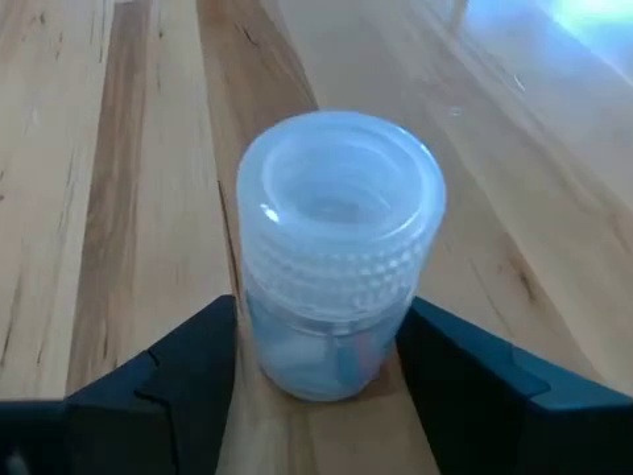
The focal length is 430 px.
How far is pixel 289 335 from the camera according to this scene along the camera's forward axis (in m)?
0.078

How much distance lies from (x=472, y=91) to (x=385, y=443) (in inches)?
5.74

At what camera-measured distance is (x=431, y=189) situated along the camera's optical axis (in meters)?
0.063

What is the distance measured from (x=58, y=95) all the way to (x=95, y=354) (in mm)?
123

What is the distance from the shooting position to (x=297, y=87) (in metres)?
0.181

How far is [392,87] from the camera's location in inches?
7.23

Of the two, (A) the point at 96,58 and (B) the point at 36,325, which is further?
(A) the point at 96,58

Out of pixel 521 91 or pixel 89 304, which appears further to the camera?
pixel 521 91

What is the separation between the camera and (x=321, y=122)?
70 millimetres

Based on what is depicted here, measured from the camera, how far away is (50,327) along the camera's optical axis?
10.9cm

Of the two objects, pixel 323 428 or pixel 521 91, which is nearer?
pixel 323 428

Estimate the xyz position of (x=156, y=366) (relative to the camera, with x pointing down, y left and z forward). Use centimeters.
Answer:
(2.0, 2.6, 6.6)

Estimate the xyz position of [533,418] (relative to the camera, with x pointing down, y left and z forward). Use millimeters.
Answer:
(24, -29, 59)

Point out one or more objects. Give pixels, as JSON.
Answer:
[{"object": "clear bottle", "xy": [339, 251]}]

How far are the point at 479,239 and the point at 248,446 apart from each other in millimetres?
90

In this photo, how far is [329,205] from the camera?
2.60 inches

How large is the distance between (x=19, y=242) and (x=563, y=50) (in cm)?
23.9

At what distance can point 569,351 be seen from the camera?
0.115m
